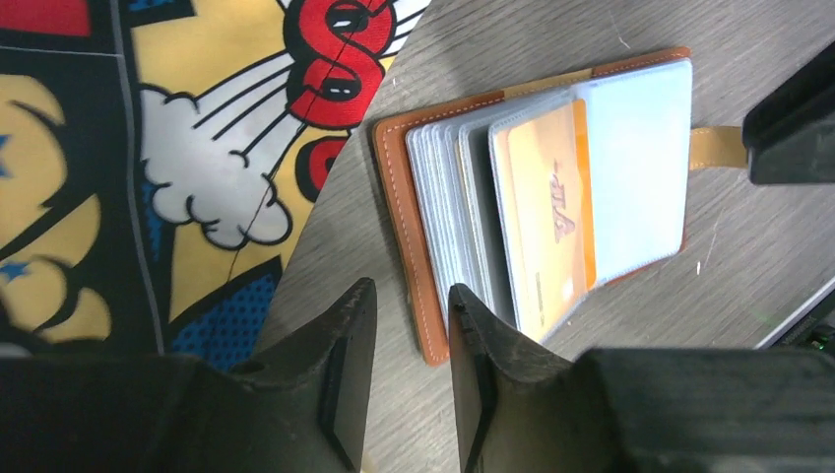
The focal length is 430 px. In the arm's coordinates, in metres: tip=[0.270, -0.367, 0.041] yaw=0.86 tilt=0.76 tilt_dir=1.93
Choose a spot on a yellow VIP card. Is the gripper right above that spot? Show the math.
Yellow VIP card: pixel (544, 148)
Where the gripper would land: (388, 273)
Gap right in the picture ~ 0.050 m
Gap up in the picture ~ 0.049 m
Picture right, in the arm's axes = (cos(yaw), sin(yaw)) = (cos(0.86), sin(0.86)) = (0.652, 0.758)
Picture up, in the arm's axes = (-sin(yaw), cos(yaw)) = (-0.758, 0.652)
Move = gap right * picture right + gap up * picture up = 0.050 * (0.652, 0.758) + 0.049 * (-0.758, 0.652) = (-0.005, 0.070) m
Goal = tip + move = (0.270, -0.367) + (-0.005, 0.070) = (0.265, -0.297) m
Length of the move = sqrt((-0.005)**2 + 0.070**2) = 0.070 m
Lined up (within 0.02 m)? 0.070 >= 0.02, so no
